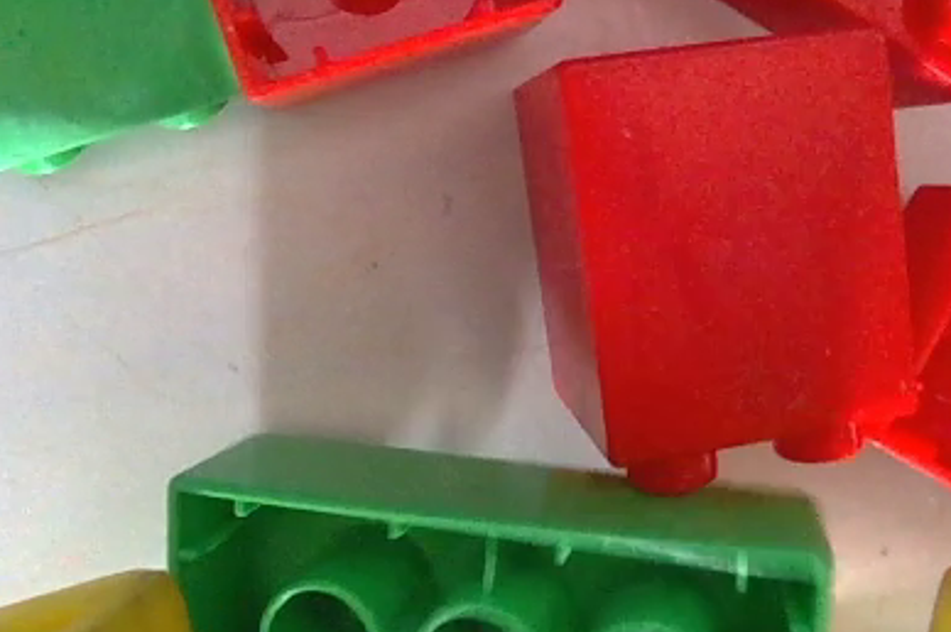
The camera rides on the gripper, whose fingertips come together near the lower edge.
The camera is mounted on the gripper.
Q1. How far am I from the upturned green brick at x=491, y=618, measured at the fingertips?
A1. 0.3 inches

